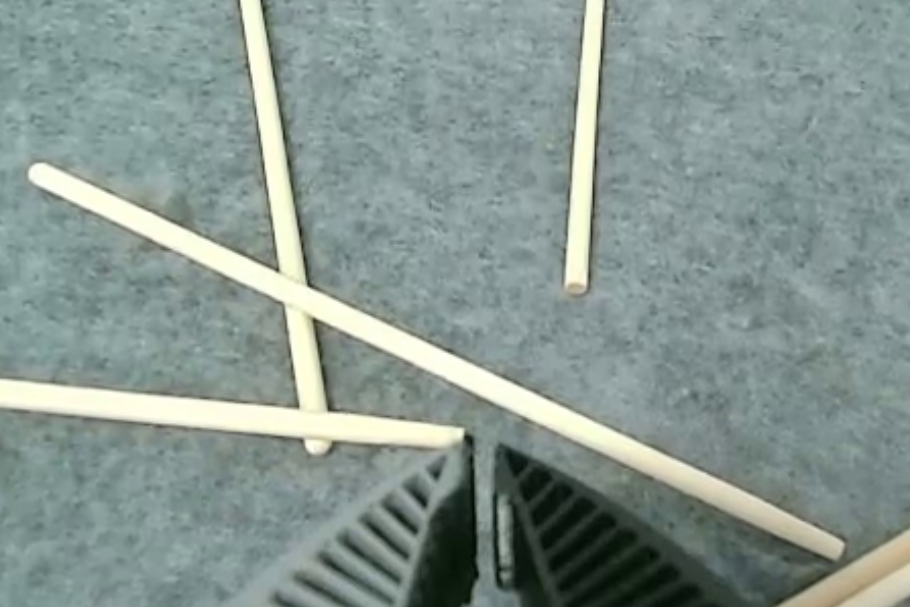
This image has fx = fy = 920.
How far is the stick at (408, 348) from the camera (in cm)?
20.6
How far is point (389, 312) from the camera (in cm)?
20.9
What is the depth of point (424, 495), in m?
0.118
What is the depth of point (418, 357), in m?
0.201
